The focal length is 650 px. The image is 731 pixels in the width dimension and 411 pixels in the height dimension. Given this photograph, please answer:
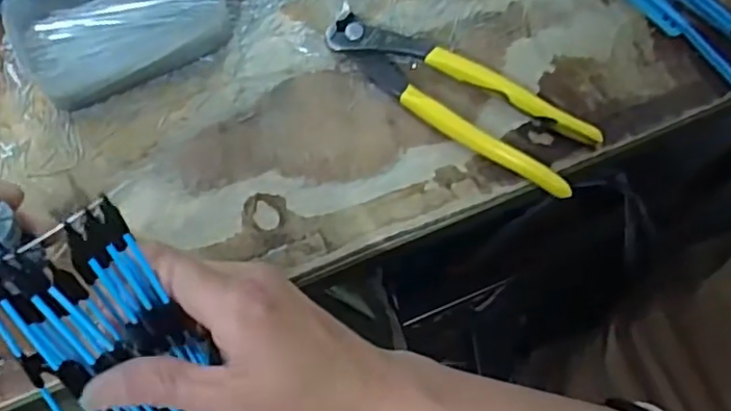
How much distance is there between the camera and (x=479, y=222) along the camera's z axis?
1.137m

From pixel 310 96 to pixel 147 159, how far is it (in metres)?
0.103

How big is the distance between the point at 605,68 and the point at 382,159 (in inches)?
5.87

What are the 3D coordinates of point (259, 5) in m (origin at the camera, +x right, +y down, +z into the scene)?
(-0.067, -0.125, 0.405)

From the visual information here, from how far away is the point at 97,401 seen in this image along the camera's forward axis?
22.8 cm

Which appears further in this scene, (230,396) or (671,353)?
(671,353)

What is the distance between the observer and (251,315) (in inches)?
9.80

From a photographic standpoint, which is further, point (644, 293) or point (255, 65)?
point (644, 293)

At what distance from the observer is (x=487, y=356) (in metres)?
1.107

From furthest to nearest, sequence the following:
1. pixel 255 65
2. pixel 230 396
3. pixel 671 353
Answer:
pixel 671 353, pixel 255 65, pixel 230 396

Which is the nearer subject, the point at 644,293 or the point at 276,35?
the point at 276,35

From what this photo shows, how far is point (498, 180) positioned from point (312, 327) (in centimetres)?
15.8

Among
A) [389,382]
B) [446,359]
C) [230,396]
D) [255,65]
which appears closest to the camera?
[230,396]

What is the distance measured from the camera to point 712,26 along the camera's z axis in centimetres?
41.0

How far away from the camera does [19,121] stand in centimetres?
37.1

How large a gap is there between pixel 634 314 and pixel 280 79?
2.215 ft

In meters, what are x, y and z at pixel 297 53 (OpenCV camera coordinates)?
(-0.042, -0.092, 0.395)

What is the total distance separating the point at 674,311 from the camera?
0.823 meters

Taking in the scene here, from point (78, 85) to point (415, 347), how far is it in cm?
83.0

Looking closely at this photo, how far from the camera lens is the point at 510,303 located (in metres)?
1.132

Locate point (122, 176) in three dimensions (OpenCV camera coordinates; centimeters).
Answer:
(-13.8, -1.6, 36.1)

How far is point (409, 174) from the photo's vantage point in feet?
1.223

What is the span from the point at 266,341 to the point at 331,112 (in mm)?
175
